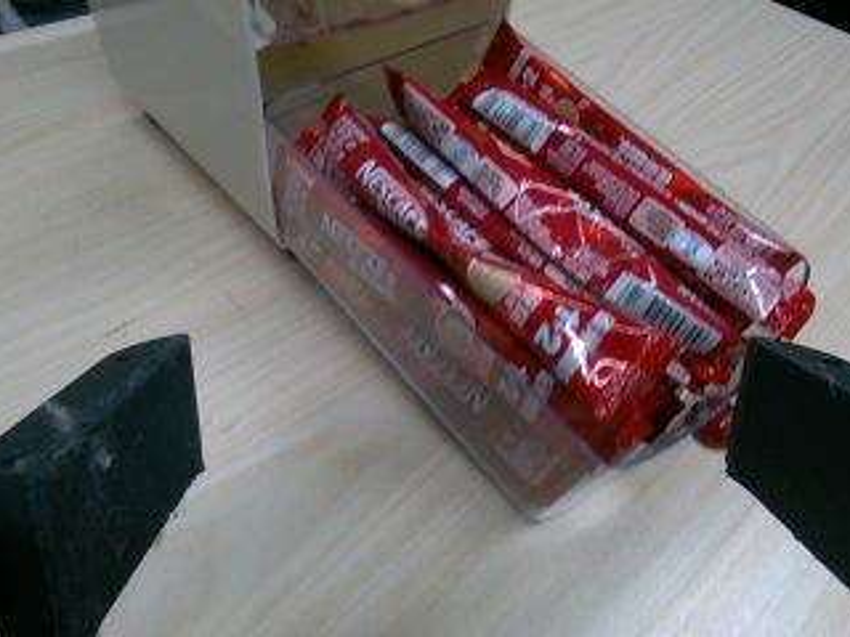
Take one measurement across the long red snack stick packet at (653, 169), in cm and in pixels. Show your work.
True span ≈ 14.7 cm
Edges: (492, 44), (785, 273)
Span in the image = √((785 - 492)² + (273 - 44)²) = 372 px
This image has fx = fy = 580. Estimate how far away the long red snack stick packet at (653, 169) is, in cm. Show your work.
Depth = focal length · true span / span in the image = 580 · 14.7 / 372 = 22.9 cm
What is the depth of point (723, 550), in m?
0.195
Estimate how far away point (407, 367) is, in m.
0.207
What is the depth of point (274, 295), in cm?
24.7
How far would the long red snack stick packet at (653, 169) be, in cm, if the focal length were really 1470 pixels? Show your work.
Depth = focal length · true span / span in the image = 1470 · 14.7 / 372 = 58.1 cm
